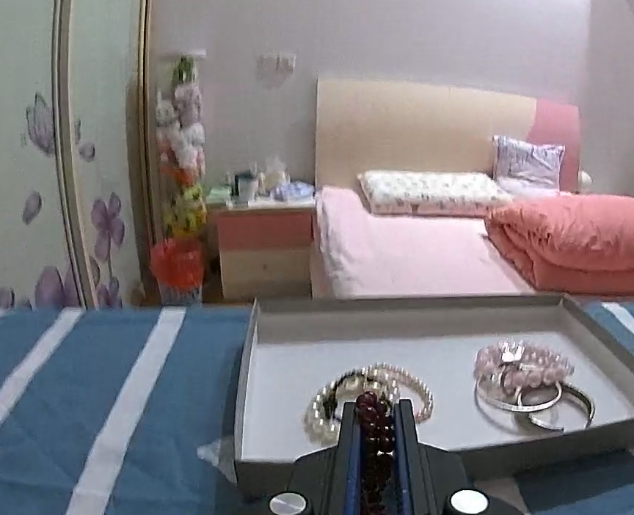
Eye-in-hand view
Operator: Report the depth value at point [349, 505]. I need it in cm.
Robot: 7.8 cm
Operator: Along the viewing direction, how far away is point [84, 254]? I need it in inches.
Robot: 58.6 in
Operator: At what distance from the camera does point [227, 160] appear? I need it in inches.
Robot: 88.6 in
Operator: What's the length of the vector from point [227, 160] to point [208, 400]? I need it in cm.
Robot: 204.7 cm
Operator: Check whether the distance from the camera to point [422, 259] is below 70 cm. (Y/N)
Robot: N
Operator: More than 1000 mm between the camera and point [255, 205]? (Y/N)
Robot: Y
